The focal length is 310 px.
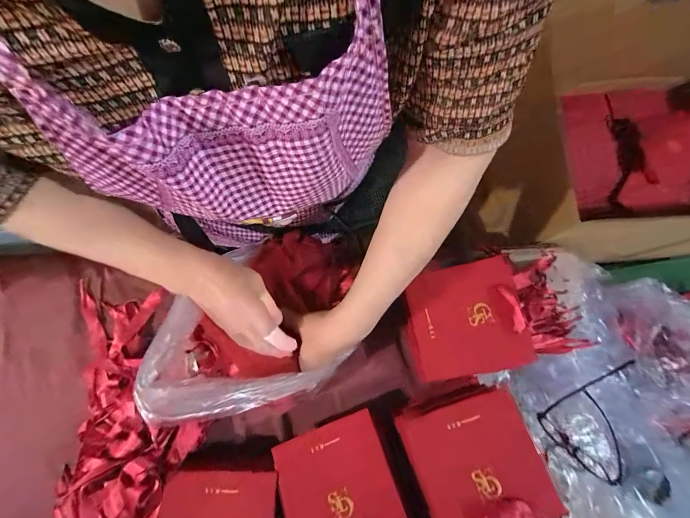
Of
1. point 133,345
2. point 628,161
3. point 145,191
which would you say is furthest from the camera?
point 628,161

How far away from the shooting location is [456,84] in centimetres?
20.0

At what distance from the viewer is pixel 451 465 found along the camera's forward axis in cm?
37.4

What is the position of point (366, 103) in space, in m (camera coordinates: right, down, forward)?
(0.014, -0.103, 0.203)

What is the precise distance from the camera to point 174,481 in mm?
399

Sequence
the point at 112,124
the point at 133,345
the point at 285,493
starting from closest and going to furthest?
the point at 112,124 → the point at 285,493 → the point at 133,345

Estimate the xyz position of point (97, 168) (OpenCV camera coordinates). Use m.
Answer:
(-0.166, -0.061, 0.207)

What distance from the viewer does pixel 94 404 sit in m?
0.457

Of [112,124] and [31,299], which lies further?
[31,299]

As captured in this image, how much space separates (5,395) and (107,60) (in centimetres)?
61.3

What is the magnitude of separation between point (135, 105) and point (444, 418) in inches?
17.35

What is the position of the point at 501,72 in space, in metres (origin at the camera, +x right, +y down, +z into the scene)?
(0.098, -0.117, 0.193)

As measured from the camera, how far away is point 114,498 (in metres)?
0.397

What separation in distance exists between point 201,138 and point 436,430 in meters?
0.411

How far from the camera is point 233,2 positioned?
14.6 centimetres

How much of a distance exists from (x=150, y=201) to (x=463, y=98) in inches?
9.56

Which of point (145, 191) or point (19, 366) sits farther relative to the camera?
point (19, 366)

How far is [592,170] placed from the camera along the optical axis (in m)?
0.797

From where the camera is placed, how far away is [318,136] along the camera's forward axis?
0.191m

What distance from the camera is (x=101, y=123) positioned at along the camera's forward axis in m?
0.182

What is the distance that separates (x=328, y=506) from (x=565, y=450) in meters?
0.341

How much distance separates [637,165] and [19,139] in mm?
976

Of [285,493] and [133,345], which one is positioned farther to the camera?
[133,345]
